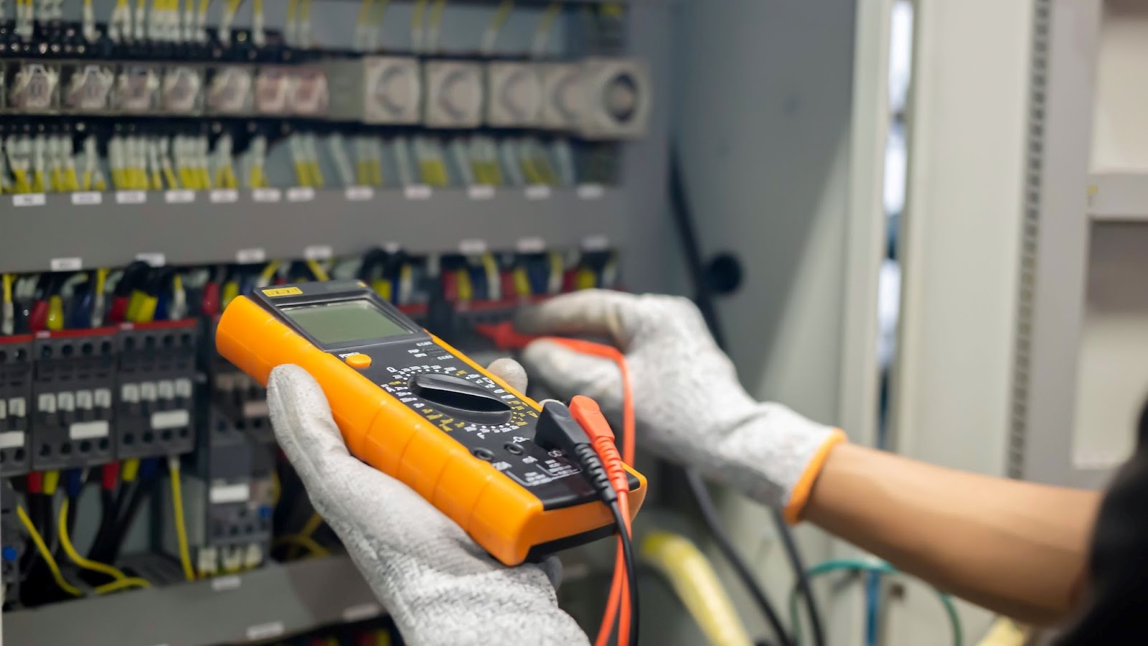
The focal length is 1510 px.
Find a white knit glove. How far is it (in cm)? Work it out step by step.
Position in the image: (681, 393)
Edge pixels: (539, 306), (814, 478)
Apparent size = sqrt((814 - 539)^2 + (478 - 306)^2) = 324 px
True size: about 16.9 cm
Depth = focal length * true size / apparent size = 1510 * 16.9 / 324 = 78.8 cm
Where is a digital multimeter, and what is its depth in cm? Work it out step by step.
Position in the image: (422, 415)
Edge pixels: (237, 298), (605, 536)
Apparent size = sqrt((605 - 237)^2 + (536 - 298)^2) = 438 px
True size: about 17.5 cm
Depth = focal length * true size / apparent size = 1510 * 17.5 / 438 = 60.3 cm
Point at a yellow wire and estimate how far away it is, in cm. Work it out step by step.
Position in the image: (181, 519)
Edge pixels: (172, 456), (189, 579)
Apparent size = sqrt((189 - 172)^2 + (579 - 456)^2) = 124 px
True size: about 6.4 cm
Depth = focal length * true size / apparent size = 1510 * 6.4 / 124 = 77.9 cm
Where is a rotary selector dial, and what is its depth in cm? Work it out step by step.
Position in the image: (458, 399)
Edge pixels: (382, 384), (537, 416)
Apparent size = sqrt((537 - 382)^2 + (416 - 384)^2) = 158 px
True size: about 6.3 cm
Depth = focal length * true size / apparent size = 1510 * 6.3 / 158 = 60.2 cm
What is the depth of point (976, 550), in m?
0.70
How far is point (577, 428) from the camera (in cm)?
58.5
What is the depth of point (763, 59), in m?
0.91
